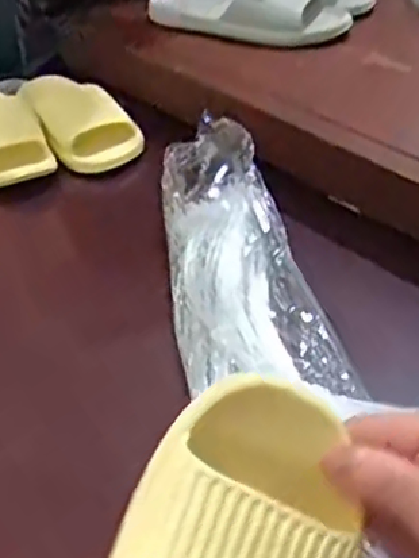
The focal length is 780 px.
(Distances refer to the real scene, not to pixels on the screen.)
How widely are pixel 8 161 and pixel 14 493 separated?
18.79 inches

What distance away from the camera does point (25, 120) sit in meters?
0.990

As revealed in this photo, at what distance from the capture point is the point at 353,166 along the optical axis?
803mm

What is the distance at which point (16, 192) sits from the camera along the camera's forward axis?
978 millimetres

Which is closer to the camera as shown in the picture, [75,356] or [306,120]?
[75,356]

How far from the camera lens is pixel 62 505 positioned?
1.880 ft

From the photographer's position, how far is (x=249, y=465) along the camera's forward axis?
34.0 centimetres

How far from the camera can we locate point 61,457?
0.606m

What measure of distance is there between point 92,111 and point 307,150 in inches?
12.06

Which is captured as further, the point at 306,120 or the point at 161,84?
the point at 161,84

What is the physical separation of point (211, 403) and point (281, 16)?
78.6cm

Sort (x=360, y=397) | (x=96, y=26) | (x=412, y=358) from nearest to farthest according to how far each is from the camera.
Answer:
(x=360, y=397) → (x=412, y=358) → (x=96, y=26)

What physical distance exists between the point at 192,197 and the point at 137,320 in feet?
0.540

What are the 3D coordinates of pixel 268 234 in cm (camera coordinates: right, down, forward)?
(5.8, -4.3, 77.4)

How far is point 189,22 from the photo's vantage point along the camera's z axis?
42.41 inches

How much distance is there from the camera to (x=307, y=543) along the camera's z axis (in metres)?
0.315

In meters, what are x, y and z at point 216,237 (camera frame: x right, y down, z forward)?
(0.008, -0.040, 0.776)

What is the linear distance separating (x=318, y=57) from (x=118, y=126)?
10.51 inches

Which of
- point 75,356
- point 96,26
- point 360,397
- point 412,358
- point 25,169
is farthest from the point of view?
point 96,26

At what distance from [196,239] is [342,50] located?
0.383m

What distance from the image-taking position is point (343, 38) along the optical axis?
1.054m

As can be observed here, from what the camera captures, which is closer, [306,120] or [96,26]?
[306,120]

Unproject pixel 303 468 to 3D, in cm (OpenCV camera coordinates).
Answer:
(4.2, 8.4, 34.0)
